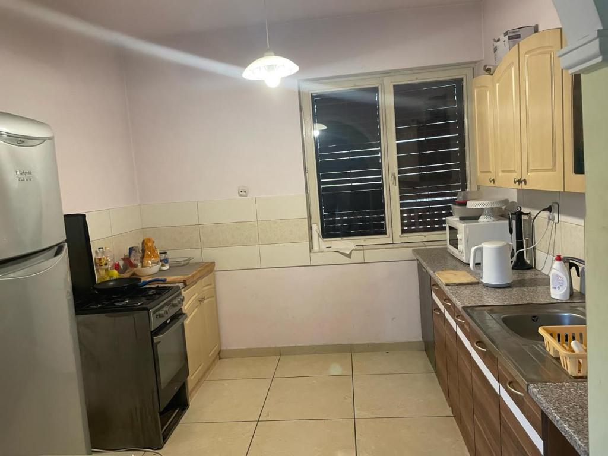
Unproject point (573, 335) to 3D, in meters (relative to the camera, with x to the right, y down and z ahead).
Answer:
(1.01, 0.40, 1.65)

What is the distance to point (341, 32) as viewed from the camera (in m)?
3.60

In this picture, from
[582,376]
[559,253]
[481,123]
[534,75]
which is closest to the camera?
[582,376]

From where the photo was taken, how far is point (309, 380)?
340cm

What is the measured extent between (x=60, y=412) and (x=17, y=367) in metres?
0.33

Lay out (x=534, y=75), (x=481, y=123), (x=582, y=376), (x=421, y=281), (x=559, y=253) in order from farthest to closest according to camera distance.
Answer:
(x=421, y=281)
(x=481, y=123)
(x=559, y=253)
(x=534, y=75)
(x=582, y=376)

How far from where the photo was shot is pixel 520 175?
224 centimetres

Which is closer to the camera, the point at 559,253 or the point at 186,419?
the point at 559,253

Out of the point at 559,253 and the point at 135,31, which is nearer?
the point at 559,253

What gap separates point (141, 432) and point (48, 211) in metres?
1.51

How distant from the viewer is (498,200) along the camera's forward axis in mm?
2953

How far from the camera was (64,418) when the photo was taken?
1.82m

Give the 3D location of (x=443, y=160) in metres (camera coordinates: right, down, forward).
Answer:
(1.18, -0.58, 3.74)

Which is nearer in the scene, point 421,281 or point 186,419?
point 186,419

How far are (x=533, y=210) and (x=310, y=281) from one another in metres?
1.85

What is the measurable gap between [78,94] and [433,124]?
2.78 metres

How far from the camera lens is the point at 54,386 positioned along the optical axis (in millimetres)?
1768

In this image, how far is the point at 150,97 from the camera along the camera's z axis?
384 centimetres

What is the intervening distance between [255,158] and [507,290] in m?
2.28

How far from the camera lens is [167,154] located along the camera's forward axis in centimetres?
387

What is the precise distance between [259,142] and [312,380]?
1990 mm

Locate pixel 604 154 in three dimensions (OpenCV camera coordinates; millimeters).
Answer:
(497, -121, 731)

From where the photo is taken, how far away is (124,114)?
3799 mm
